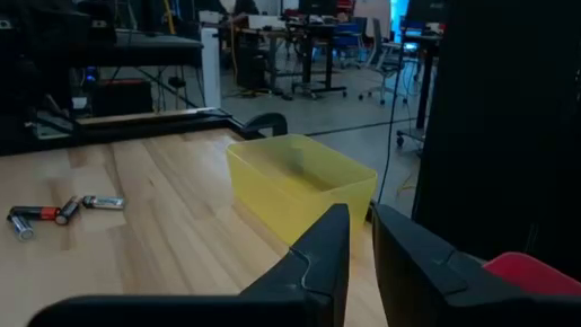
Prompt: How far must I translate sideways so my jaws align with the black-and-copper battery @ x=69, y=210? No need to be exact.
Response: Left by 12 inches.

Prompt: How far must I translate sideways so my jaws align with the yellow bin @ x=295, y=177? No need to be exact.
Response: Left by 2 inches.

Prompt: Would a 5 inches advance of the TCP along its approach vector fall short of the black-and-copper battery @ x=69, y=210?
Response: Yes.

Prompt: fingertips to the yellow bin, forward component along the gripper's axis only? No need to be exact.
Response: Roughly 16 inches.

